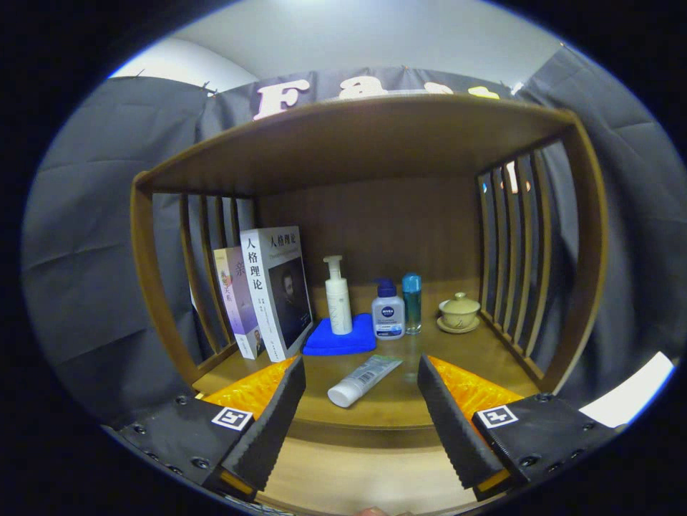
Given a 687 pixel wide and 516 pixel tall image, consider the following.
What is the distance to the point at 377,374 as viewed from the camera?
29.2 cm

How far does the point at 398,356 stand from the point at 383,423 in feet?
0.550

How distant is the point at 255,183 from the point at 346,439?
0.491m

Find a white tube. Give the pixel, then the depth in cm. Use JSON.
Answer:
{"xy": [363, 380], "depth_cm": 27.0}

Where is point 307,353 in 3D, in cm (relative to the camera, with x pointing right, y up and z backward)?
(-7.0, -20.1, -39.7)

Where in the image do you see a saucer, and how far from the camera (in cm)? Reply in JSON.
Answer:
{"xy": [460, 330], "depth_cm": 38.7}

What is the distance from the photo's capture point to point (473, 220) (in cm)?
46.1

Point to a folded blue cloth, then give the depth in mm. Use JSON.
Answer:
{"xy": [339, 340], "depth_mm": 408}

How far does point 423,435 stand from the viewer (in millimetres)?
177

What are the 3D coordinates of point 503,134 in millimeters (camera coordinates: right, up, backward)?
(196, 186, -205)

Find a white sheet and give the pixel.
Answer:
(627, 398)

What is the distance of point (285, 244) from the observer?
43.1 centimetres

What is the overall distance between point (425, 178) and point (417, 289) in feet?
0.934

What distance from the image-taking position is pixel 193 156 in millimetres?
215

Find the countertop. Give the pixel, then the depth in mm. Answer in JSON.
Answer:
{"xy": [395, 405], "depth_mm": 241}

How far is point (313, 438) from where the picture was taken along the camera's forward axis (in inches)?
7.91

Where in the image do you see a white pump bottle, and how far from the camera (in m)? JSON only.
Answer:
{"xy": [338, 295], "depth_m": 0.442}

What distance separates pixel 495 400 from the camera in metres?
0.069

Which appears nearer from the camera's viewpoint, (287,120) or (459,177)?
(287,120)

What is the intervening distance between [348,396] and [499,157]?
47.1 centimetres

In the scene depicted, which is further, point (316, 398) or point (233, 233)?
point (233, 233)

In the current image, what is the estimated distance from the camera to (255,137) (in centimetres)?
21.2

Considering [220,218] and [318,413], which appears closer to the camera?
[318,413]
